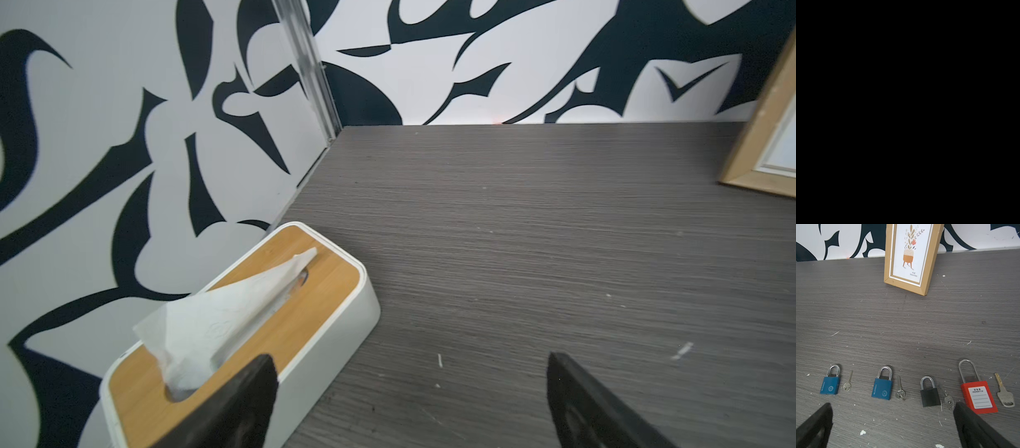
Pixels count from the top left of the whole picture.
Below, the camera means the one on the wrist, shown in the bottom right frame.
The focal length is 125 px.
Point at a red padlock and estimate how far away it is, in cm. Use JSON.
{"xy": [979, 397], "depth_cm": 20.7}
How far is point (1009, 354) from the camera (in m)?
0.245
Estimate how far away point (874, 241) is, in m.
0.497
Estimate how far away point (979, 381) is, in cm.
21.7
